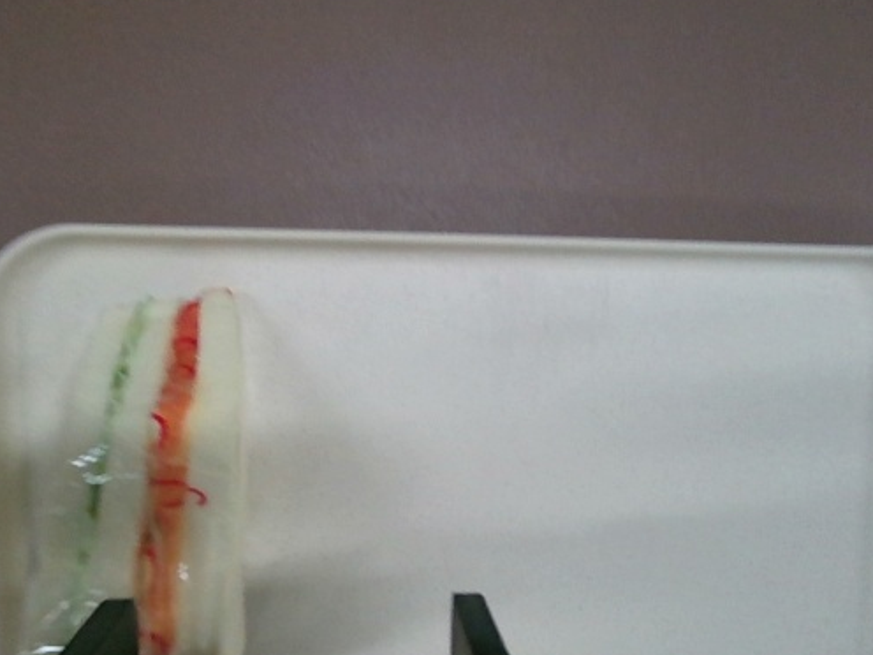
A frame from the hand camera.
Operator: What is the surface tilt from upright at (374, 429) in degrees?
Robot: 89°
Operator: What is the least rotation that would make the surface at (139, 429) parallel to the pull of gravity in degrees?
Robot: 50°
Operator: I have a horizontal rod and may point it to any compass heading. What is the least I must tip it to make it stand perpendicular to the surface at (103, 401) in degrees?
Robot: 37°
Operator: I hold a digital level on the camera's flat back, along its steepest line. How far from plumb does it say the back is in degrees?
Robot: 77°
